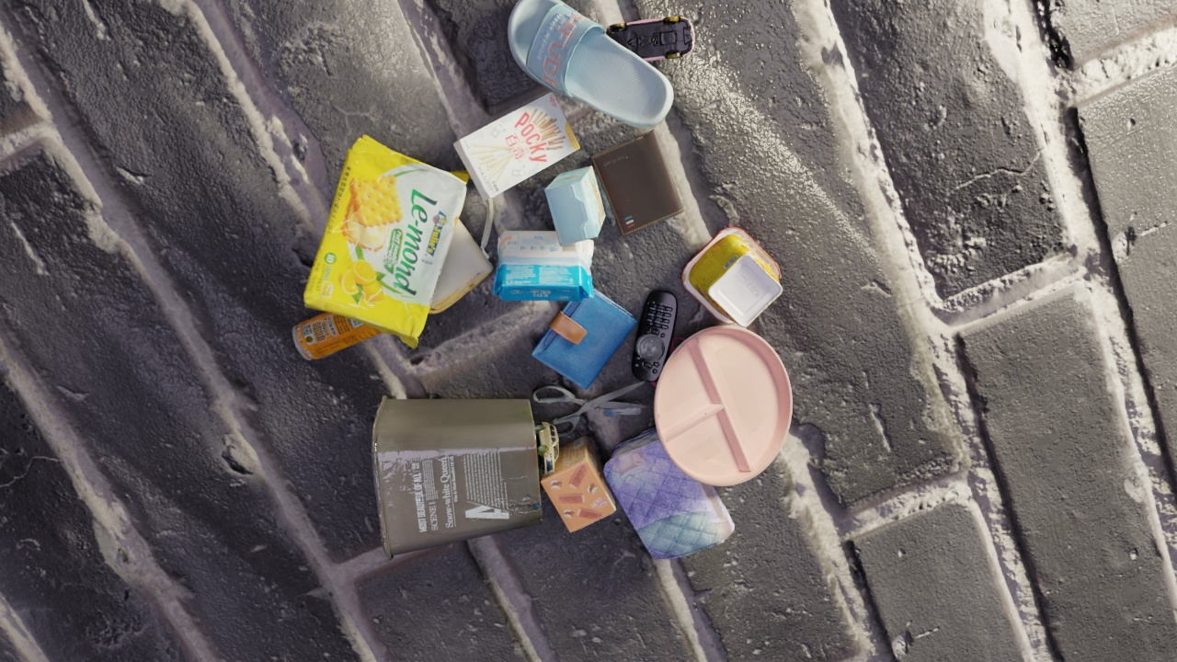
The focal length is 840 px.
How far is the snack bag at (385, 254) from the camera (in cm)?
110.2
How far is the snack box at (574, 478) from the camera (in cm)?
125.3
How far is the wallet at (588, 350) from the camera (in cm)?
122.4
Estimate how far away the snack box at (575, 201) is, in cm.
110.5
